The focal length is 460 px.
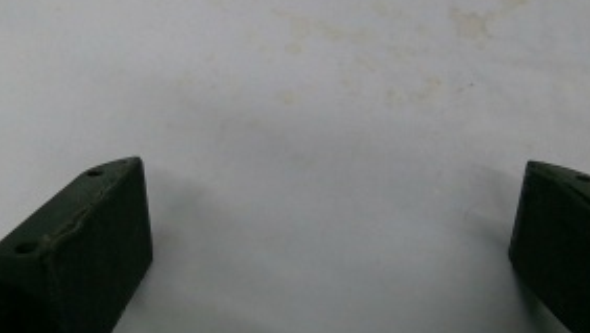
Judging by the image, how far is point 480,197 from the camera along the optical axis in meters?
0.110

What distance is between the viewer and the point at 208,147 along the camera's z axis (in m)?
0.115

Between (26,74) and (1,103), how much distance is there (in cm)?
1.1

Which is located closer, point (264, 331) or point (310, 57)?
point (264, 331)

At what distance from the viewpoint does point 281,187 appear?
0.110 meters

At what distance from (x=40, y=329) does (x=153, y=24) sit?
99 mm

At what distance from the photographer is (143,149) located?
0.115 m

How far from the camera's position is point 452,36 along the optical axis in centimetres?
13.3

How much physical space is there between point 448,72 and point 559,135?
33 millimetres

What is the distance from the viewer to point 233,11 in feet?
0.446

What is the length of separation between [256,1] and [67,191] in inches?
3.45

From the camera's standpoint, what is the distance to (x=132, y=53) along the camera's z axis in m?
0.128

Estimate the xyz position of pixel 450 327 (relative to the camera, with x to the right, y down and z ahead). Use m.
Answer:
(0.033, 0.034, 0.096)

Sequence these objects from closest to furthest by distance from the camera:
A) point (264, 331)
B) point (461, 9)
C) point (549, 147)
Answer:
1. point (264, 331)
2. point (549, 147)
3. point (461, 9)

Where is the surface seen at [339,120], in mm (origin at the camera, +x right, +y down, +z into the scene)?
(12, -12, 119)

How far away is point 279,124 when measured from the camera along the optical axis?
11.8 centimetres

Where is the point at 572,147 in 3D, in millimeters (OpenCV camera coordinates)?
(71, -5, 116)

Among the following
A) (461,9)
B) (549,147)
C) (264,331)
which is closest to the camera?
(264,331)

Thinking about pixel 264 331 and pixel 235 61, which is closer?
pixel 264 331

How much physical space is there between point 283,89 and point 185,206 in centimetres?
4.1

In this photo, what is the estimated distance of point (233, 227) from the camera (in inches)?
4.16

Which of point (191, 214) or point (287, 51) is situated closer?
point (191, 214)

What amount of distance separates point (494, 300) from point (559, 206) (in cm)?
3.0
